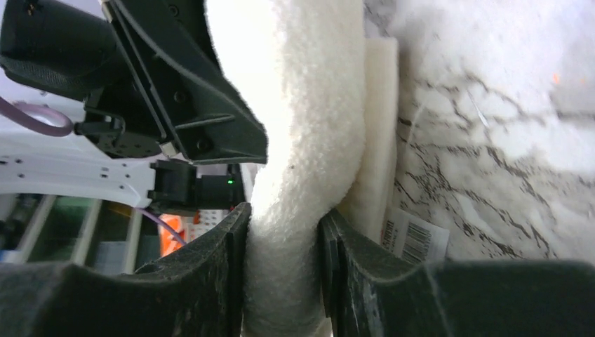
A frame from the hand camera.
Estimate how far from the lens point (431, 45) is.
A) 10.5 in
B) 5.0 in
B) 5.0 in
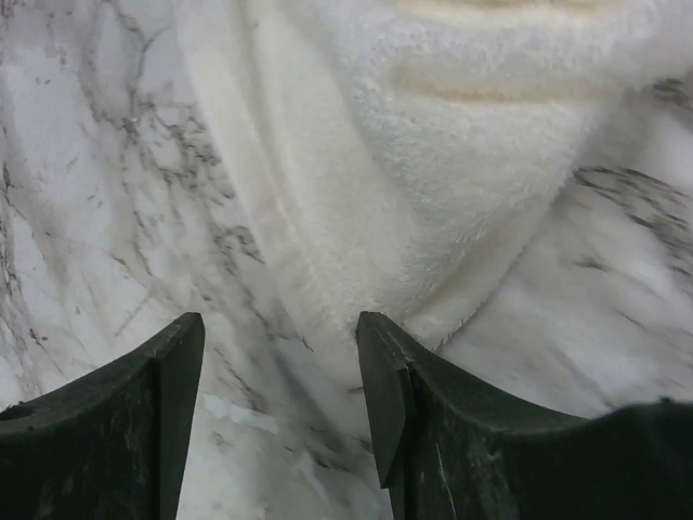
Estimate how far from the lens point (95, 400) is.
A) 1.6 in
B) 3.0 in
B) 3.0 in
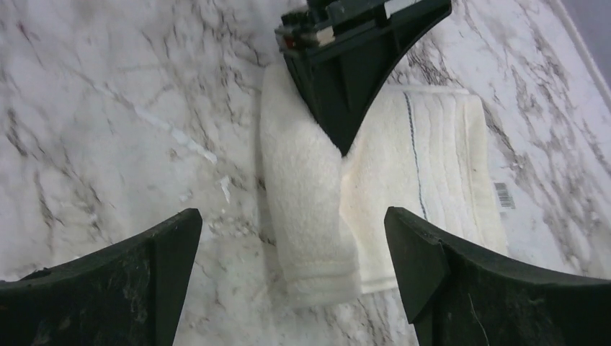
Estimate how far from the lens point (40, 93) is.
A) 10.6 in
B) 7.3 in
B) 7.3 in
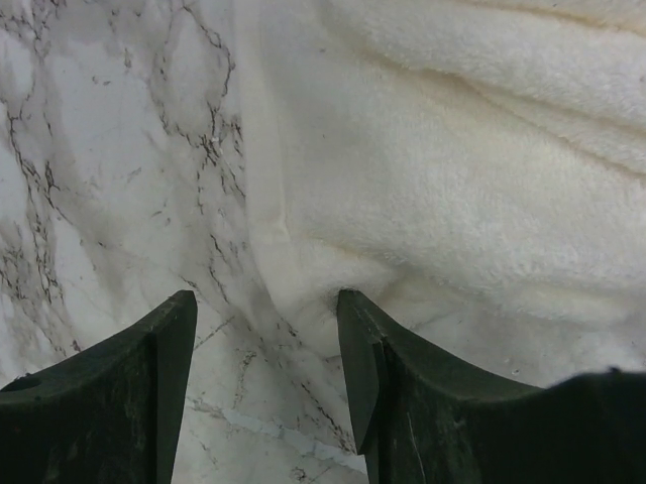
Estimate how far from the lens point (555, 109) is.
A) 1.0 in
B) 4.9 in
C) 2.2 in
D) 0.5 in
B) 4.9 in
